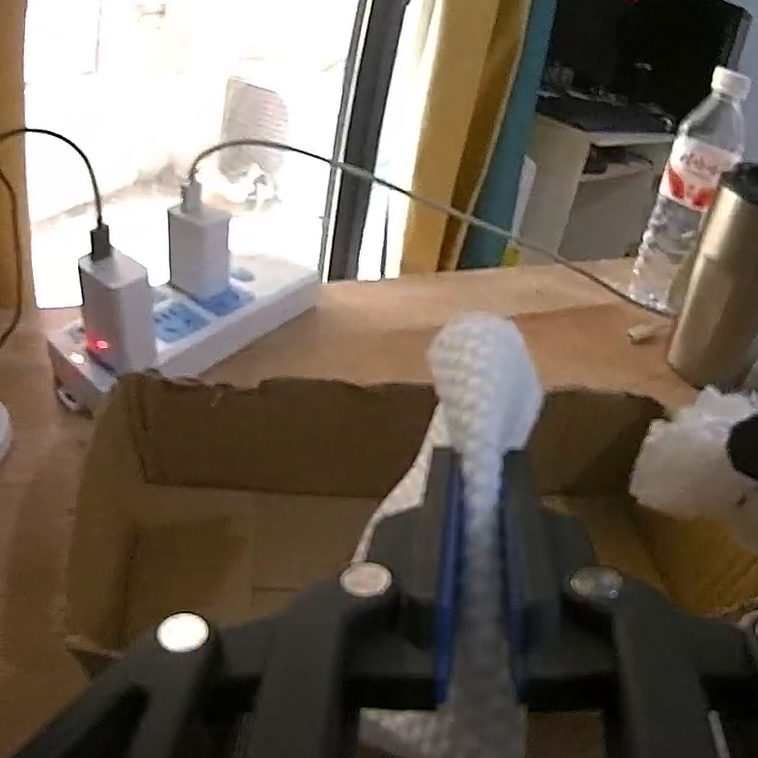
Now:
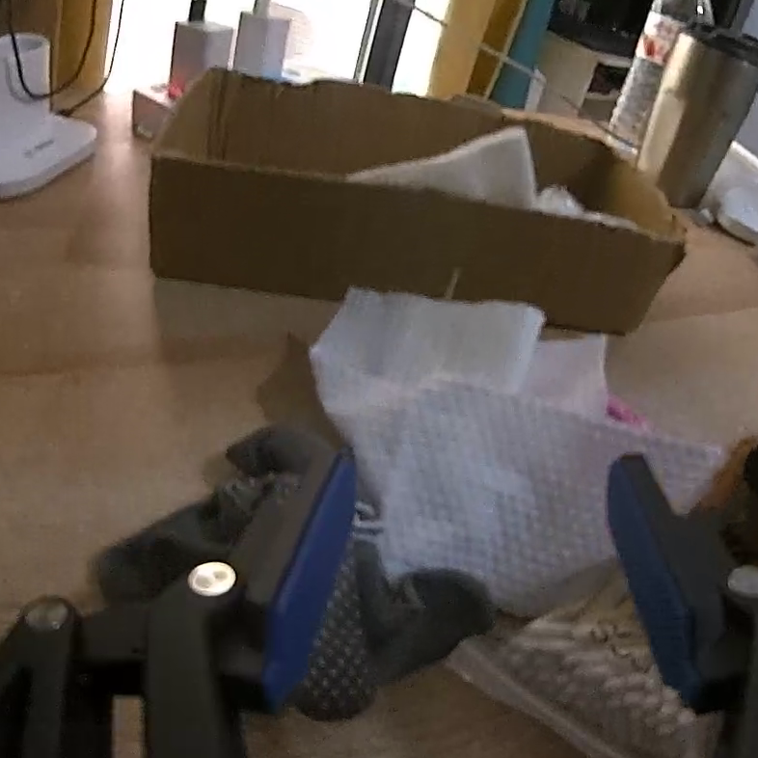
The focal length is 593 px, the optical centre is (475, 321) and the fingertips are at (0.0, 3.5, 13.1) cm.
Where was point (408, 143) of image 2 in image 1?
[396, 442]
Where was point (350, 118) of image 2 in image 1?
[316, 419]
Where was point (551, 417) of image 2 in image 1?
out of view
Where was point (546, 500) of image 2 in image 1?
out of view
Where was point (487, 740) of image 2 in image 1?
out of view
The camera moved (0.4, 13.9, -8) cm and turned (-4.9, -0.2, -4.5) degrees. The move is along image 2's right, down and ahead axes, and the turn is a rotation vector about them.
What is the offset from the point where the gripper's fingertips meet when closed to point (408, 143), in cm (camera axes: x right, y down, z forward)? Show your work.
Same point in image 1: (396, 442)
Lens distortion: small
With the camera's turn undone = (396, 442) rotated by (4.9, 0.2, 4.5) degrees = (392, 384)
Disparity in y = 384 - 143 = 241 px
Pixels from centre = 384 - 321 = 63 px
Depth = (focal length · move down - pixels from centre · move ahead) / disparity = (593 · 13.9 - 63 · (-8)) / 241 = (8242.7 - (-504)) / 241 = 8746.7 / 241 = 36.3 cm
Right of the camera ≈ -4.2 cm
Down from the camera ≈ -11.3 cm
Offset = (right, down, depth) - fingertips = (-4.2, -11.3, 36.3) - (0.0, 3.5, 13.1) = (-4.2, -14.8, 23.2) cm
If I closed now, would that point be between the fingertips? no
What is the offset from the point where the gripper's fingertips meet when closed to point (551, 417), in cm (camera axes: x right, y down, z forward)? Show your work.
Same point in image 1: out of view, so can't triangulate
Estimated depth ≈ 18.0 cm
Right of the camera = (x - centre x) · depth / focal length = (551 - 475) · 18.0 / 593 = 2.3 cm
Down from the camera = (y - centre y) · depth / focal length = (417 - 321) · 18.0 / 593 = 2.9 cm
Offset = (right, down, depth) - fingertips = (2.3, 2.9, 18.0) - (0.0, 3.5, 13.1) = (2.3, -0.6, 4.9) cm
If I closed now, would that point be between the fingertips? no
